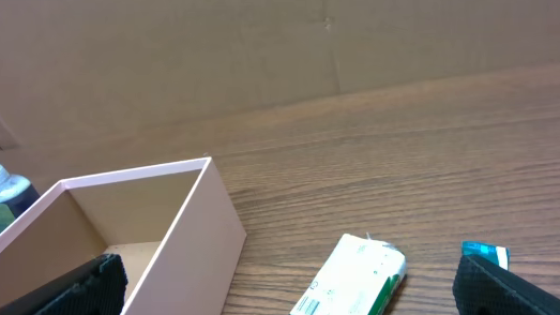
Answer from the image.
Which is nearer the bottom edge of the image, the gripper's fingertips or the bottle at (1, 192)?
The gripper's fingertips are closer to the bottom edge than the bottle at (1, 192).
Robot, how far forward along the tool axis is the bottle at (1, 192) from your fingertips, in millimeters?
Around 267 mm to go.
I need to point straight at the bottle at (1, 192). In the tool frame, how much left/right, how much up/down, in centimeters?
Move 33.1 cm left and 14.2 cm down.
